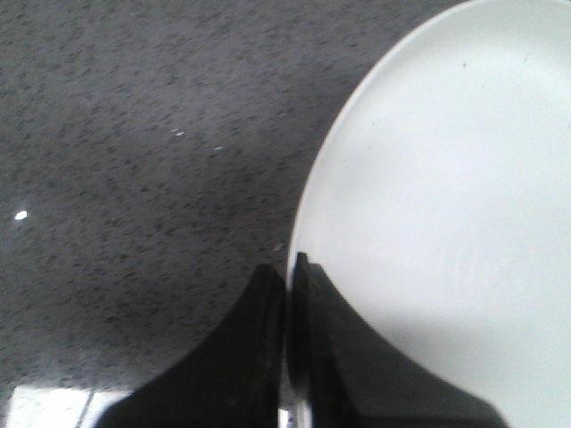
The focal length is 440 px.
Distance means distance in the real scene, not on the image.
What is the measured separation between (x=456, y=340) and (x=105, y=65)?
21.6cm

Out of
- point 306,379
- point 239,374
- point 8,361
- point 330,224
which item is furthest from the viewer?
point 8,361

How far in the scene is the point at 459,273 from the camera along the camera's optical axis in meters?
0.168

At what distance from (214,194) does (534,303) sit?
15.7 centimetres

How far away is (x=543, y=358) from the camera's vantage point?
177 mm

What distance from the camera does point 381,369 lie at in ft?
0.221

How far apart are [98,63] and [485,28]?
189mm

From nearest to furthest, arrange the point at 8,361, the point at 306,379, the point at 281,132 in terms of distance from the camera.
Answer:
1. the point at 306,379
2. the point at 8,361
3. the point at 281,132

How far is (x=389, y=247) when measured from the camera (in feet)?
0.523

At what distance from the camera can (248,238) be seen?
9.25 inches

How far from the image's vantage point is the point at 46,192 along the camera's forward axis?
0.216 m

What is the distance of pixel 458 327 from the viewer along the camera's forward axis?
168mm

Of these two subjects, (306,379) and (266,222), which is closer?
(306,379)

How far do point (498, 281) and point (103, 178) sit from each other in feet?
0.618

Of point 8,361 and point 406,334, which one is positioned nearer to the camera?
point 406,334

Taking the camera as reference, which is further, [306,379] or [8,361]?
[8,361]

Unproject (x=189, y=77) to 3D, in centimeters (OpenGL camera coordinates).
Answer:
(-5.5, 6.6, -24.7)

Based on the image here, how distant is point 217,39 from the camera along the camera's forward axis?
0.841 ft

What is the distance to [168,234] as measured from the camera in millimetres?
226

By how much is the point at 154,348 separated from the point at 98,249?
5.6 centimetres

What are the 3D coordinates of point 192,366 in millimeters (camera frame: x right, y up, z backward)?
(-15, -27, -69)

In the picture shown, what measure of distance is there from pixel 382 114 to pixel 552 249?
3.65 inches

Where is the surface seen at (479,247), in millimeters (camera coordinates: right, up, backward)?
(75, -21, -171)
